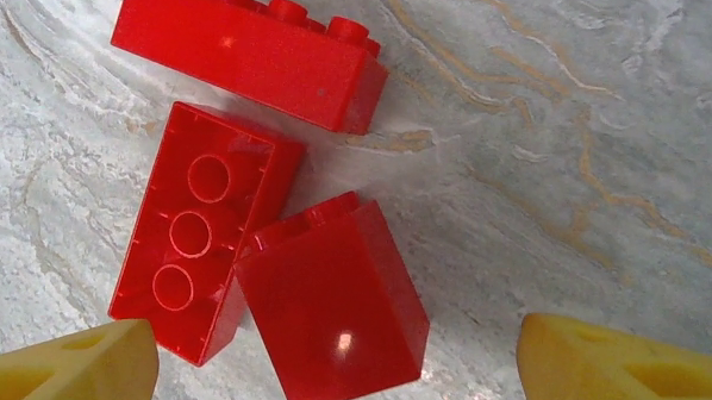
<question>If a laser pointer held at the squarish red brick @ (x=331, y=307) put its dot on the upturned brick @ (x=201, y=227), in which direction across the image was it shining, right or left?
A. right
B. left</question>
<answer>B.</answer>
<question>If the picture were flipped upside down, would the long brick @ (x=249, y=44) be above the squarish red brick @ (x=331, y=307)?
A. yes
B. no</question>
<answer>B.</answer>
<question>If you slide a card upward over the picture from the bottom, which of the squarish red brick @ (x=331, y=307) or the upturned brick @ (x=201, y=227) disappears later?
A. the squarish red brick
B. the upturned brick</question>
<answer>B.</answer>
<question>The upturned brick @ (x=201, y=227) is not as close as the squarish red brick @ (x=331, y=307) to which side edge of the photo, left or right?
A. right
B. left</question>
<answer>A.</answer>
<question>Sweeping a ruler's edge bottom-to-top across the picture, which object does it meet first, the long brick @ (x=249, y=44) or the upturned brick @ (x=201, y=227)?
A. the long brick
B. the upturned brick</question>
<answer>B.</answer>
